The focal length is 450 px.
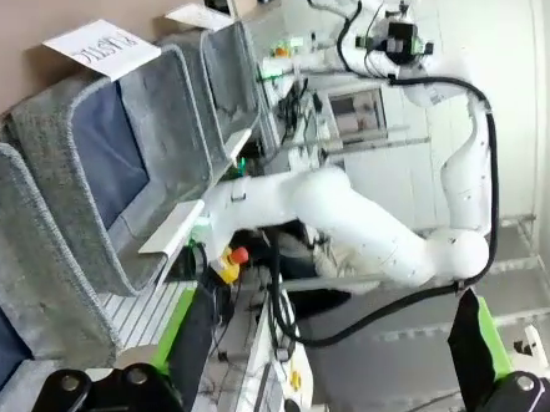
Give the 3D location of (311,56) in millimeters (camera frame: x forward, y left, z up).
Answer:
(2174, -177, 749)

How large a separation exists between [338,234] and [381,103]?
2231 mm

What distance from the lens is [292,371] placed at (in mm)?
1391

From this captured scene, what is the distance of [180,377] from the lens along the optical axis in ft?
0.363

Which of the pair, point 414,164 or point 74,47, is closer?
point 74,47

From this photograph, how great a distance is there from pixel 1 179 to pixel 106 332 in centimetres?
16.4

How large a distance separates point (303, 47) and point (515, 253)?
8.688ft

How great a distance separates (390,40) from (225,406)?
88.8 centimetres

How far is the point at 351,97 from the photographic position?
295.1 centimetres

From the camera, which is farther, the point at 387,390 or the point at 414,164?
the point at 414,164

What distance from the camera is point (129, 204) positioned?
1.992ft

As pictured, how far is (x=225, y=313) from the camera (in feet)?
3.943

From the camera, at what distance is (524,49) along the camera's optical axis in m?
2.976

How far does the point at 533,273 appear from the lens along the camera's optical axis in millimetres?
3387

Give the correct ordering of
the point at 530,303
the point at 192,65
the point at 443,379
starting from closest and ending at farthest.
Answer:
the point at 192,65 < the point at 443,379 < the point at 530,303

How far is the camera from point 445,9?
2.979 metres

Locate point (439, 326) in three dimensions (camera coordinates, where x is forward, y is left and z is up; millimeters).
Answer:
(3185, -1236, -923)

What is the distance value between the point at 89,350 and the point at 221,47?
717 mm

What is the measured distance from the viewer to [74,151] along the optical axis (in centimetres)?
37.3

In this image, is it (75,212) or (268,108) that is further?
(268,108)

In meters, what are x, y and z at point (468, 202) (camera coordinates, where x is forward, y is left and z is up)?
(0.920, -0.419, 0.007)

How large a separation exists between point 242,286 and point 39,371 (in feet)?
3.150

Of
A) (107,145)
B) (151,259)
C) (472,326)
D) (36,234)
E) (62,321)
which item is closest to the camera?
(472,326)
